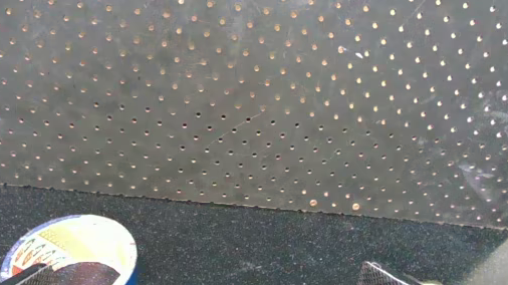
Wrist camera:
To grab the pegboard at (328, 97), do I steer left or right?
Right.
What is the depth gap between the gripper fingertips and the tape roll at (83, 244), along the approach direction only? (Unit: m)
0.14 m.
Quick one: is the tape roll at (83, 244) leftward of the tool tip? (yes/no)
Yes.
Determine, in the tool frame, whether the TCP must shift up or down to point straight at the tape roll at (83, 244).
Down.
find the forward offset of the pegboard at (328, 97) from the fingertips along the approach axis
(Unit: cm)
25 cm.
